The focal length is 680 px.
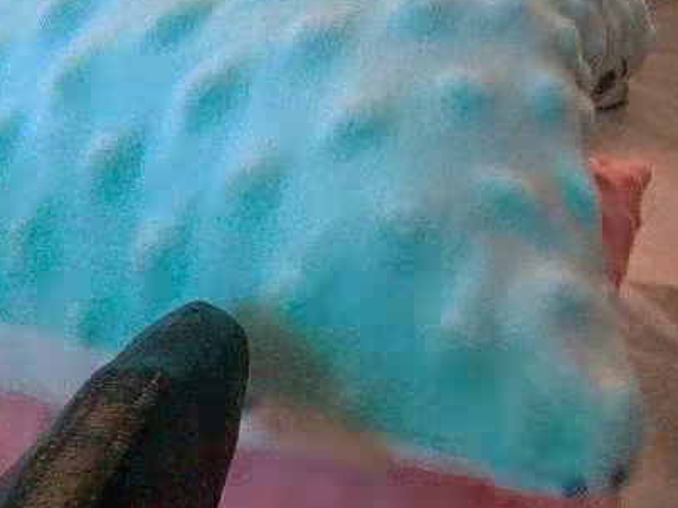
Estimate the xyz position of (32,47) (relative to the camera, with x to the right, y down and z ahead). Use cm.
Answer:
(-5.4, -3.6, 12.9)

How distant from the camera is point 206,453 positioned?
0.083 metres

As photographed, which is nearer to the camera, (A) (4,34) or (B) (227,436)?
(B) (227,436)

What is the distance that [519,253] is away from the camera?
0.295 ft

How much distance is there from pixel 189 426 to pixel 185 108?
53mm

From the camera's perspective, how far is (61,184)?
0.381 feet

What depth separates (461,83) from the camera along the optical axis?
0.098 metres

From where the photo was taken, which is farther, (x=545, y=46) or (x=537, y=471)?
(x=545, y=46)

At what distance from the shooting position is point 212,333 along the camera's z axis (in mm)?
87

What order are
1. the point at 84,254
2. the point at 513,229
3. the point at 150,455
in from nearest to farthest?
the point at 150,455, the point at 513,229, the point at 84,254

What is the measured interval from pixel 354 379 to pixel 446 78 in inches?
1.77

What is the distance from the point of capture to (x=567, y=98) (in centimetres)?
10.5

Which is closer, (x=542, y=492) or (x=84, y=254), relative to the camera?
(x=542, y=492)

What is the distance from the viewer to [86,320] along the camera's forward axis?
0.382ft

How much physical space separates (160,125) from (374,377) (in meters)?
0.053

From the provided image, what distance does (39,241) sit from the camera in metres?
0.118

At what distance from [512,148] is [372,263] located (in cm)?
2.7

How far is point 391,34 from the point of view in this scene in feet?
0.351

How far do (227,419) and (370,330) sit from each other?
22 mm

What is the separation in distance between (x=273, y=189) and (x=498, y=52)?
40 millimetres

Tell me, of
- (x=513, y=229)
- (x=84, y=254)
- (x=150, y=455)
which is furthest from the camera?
(x=84, y=254)

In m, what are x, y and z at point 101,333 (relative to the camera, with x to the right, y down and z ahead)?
(-0.039, 0.013, 0.116)

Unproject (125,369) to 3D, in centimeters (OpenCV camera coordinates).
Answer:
(-2.3, 1.3, 7.7)
